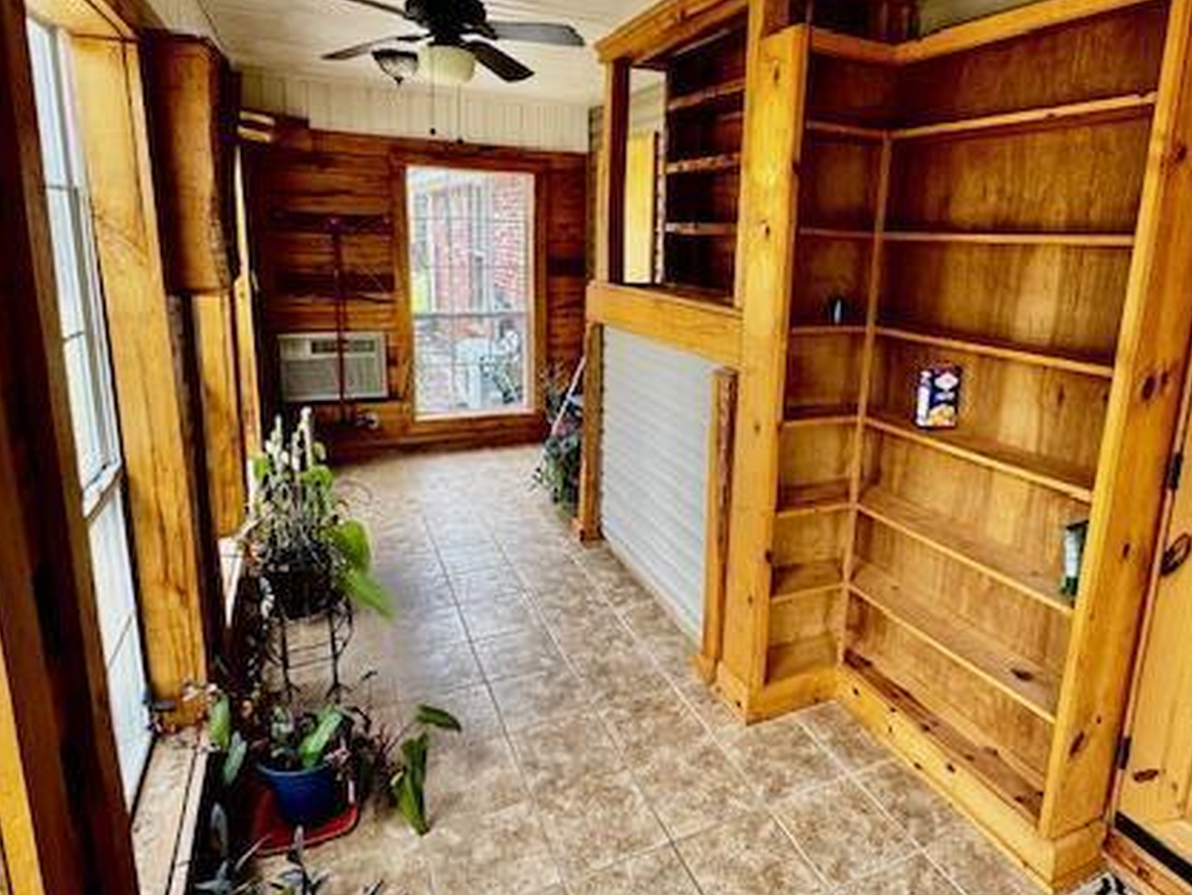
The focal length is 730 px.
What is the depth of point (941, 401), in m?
2.35
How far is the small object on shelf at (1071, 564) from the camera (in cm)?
192.4
